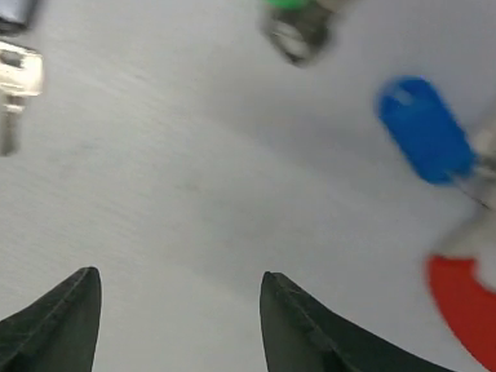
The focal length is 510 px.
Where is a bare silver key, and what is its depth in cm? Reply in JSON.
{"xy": [9, 67], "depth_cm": 21.7}
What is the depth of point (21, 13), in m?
0.202
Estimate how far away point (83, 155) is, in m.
0.232
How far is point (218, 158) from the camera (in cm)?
22.2
